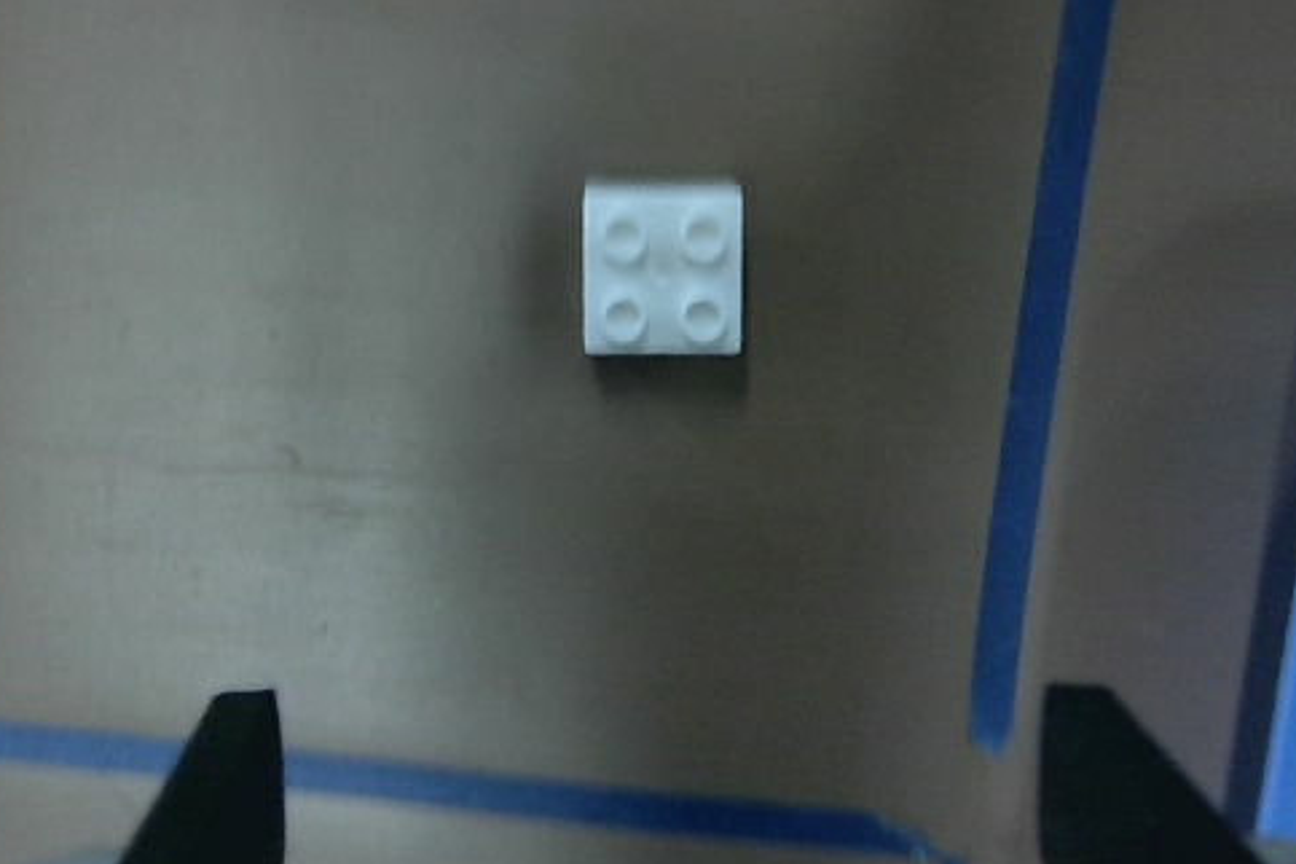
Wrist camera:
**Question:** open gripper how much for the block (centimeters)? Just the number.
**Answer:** 3.3

